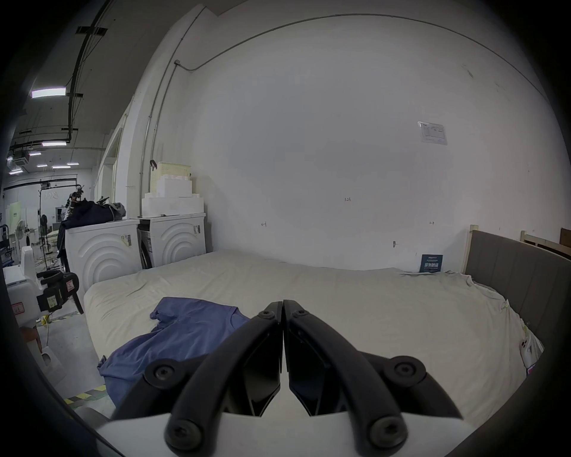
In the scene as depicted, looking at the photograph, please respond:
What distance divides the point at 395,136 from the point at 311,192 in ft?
2.420

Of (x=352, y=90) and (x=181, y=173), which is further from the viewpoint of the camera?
(x=181, y=173)

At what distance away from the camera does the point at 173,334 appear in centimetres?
39.4

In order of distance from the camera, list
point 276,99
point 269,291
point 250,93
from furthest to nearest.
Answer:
point 250,93 → point 276,99 → point 269,291

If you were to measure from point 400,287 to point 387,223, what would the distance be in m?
0.447

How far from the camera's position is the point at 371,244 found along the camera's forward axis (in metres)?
1.043

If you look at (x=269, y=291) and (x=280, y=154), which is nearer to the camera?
(x=269, y=291)

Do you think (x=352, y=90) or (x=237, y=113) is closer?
(x=352, y=90)

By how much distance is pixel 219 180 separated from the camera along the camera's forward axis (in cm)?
150.5

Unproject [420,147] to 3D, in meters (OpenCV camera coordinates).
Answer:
(0.914, -0.555, 0.817)

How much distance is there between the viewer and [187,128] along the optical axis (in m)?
1.648

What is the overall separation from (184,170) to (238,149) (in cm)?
58.3

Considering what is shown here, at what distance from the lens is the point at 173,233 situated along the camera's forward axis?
45.51 inches

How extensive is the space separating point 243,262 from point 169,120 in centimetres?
215.9

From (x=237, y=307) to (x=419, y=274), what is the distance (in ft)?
3.494

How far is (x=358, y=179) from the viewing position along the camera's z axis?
1.030 meters

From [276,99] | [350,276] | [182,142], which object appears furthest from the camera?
[182,142]

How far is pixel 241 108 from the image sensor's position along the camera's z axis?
1.317 metres

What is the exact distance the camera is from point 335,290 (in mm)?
755

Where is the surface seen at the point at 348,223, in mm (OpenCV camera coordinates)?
(421, -34, 1091)

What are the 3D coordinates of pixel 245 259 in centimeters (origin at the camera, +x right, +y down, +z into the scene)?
(-29.8, 22.9, 121.9)

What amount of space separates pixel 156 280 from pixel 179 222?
60.7cm

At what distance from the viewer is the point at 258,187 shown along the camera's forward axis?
133.8 cm
